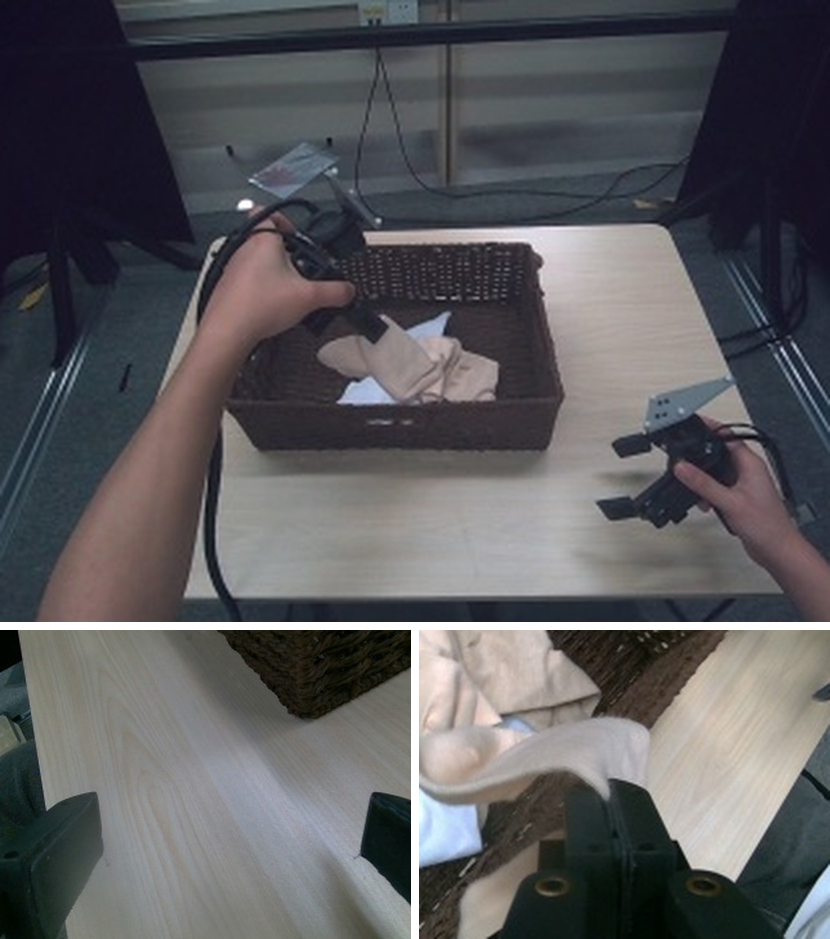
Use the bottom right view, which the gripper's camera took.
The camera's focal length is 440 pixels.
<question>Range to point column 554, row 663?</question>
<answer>approximately 12.0 in</answer>
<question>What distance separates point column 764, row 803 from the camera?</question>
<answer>approximately 16.0 in</answer>
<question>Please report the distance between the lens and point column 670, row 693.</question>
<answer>approximately 9.5 in</answer>
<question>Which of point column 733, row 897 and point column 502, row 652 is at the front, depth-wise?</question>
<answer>point column 733, row 897</answer>
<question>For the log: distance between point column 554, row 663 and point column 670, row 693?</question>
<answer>approximately 4.1 in</answer>
